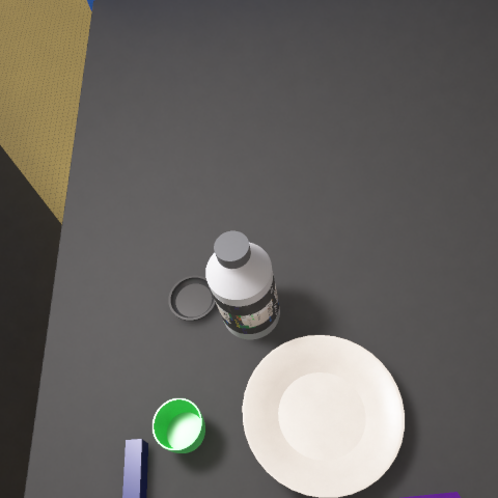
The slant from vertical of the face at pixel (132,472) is 90°.
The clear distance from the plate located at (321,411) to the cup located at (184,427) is 3 cm.
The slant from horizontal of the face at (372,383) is 31°.
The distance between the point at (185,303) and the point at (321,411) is 18 cm.
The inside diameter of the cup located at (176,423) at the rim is 4 cm.
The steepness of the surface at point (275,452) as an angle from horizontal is 31°.
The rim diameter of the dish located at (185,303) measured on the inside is 5 cm.
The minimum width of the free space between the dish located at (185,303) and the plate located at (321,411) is 8 cm.
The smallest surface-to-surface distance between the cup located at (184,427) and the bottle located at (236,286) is 8 cm.
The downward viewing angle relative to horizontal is 58°.
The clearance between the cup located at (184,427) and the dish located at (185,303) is 9 cm.
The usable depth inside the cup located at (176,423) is 3 cm.
